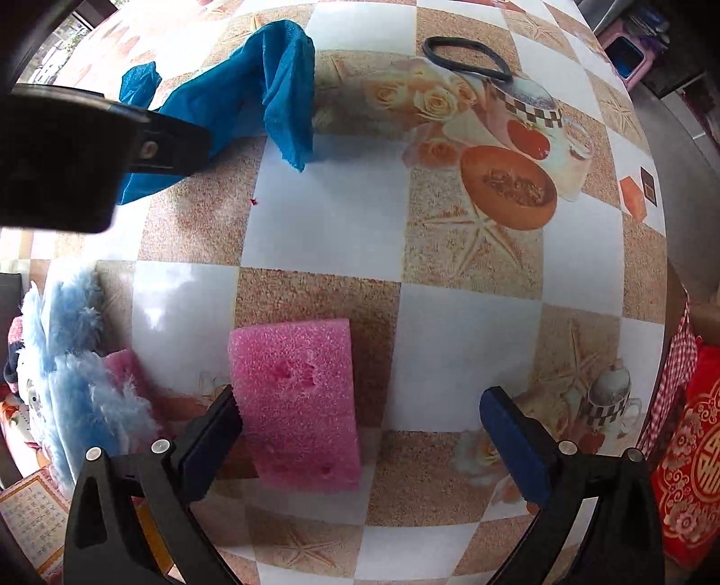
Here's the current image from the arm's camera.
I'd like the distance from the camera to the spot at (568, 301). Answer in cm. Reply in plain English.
The camera is 9.7 centimetres from the spot at (568, 301).
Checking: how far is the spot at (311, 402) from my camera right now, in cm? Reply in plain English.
Depth: 8.1 centimetres.
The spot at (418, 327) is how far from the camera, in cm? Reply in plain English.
Estimated at 9.9 centimetres.
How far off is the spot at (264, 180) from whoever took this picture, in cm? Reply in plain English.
9.6 centimetres or so.
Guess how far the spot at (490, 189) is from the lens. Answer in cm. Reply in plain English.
The spot at (490, 189) sits about 9.5 centimetres away.
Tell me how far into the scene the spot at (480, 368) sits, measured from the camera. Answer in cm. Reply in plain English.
Roughly 9.9 centimetres from the viewpoint.
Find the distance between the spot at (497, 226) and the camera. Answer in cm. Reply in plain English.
That's 9.6 centimetres.
